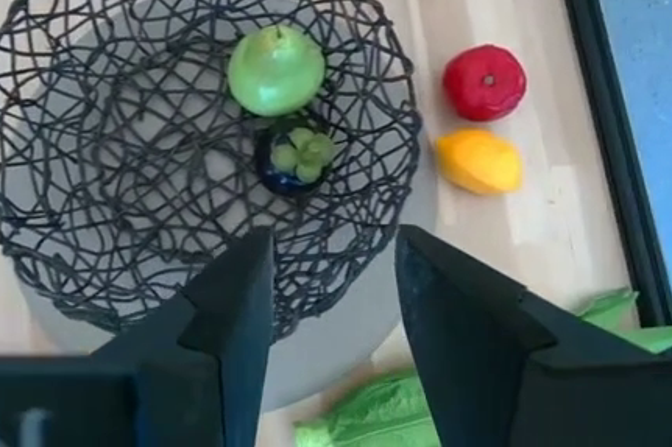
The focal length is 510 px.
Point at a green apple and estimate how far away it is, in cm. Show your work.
Position in the image: (278, 58)
Opposite edges: (229, 86), (323, 55)
Size in the image = √((323 − 229)² + (86 − 55)²) = 99 px
Physical size ≈ 7.9 cm
Distance from the camera = focal length × physical size ÷ size in the image = 510 × 7.9 ÷ 99 = 40.7 cm
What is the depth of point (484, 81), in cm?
42.8
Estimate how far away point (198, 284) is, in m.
0.08
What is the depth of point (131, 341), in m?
0.06
